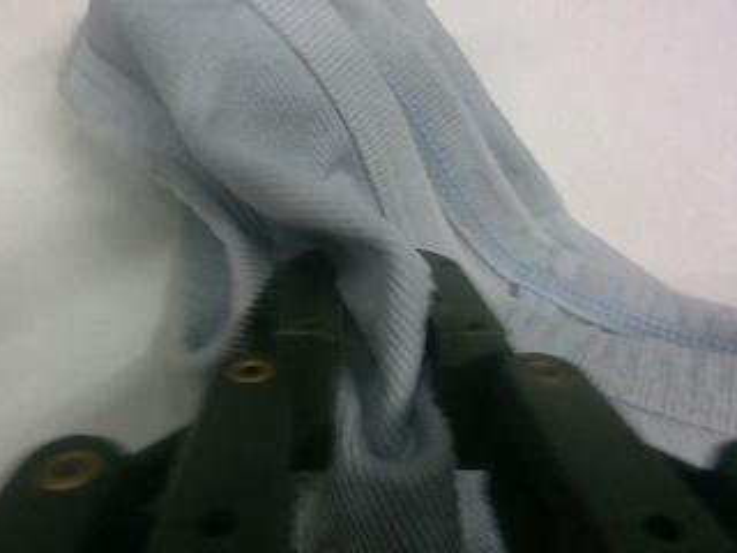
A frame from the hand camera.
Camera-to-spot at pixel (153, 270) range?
Around 3.8 inches.
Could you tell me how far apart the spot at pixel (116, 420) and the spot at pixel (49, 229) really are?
Around 1.7 inches.
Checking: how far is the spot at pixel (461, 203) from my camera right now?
Around 4.9 inches.
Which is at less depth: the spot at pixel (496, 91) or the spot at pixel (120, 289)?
The spot at pixel (120, 289).
